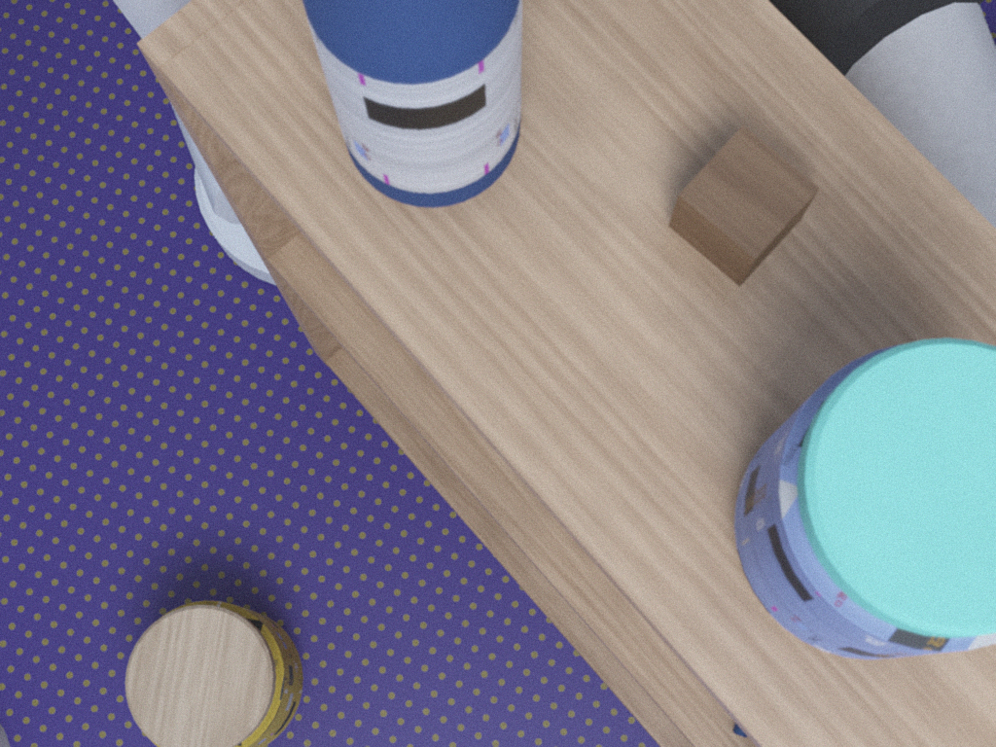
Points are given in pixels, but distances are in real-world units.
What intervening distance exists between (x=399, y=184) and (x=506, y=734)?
0.51 meters

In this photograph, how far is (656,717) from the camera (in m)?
0.89

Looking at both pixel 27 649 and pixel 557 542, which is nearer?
pixel 557 542

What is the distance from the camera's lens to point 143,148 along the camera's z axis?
982 mm

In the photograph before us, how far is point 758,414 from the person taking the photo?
47.1cm

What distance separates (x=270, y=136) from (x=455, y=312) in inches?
3.44

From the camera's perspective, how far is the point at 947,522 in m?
0.36

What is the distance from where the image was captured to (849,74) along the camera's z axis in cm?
70.1

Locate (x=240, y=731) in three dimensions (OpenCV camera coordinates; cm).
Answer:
(-14.0, 19.5, 80.1)

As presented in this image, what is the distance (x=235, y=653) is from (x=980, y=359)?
540mm

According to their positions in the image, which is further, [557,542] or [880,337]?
[557,542]

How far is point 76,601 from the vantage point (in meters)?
0.92

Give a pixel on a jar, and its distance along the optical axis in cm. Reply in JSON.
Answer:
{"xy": [881, 506], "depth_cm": 35.9}

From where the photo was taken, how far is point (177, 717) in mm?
803

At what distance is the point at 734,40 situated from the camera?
1.638 ft

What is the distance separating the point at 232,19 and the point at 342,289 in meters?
0.23

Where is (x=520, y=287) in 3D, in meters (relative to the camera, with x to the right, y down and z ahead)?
(0.007, -0.028, 0.481)

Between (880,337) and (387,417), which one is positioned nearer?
(880,337)
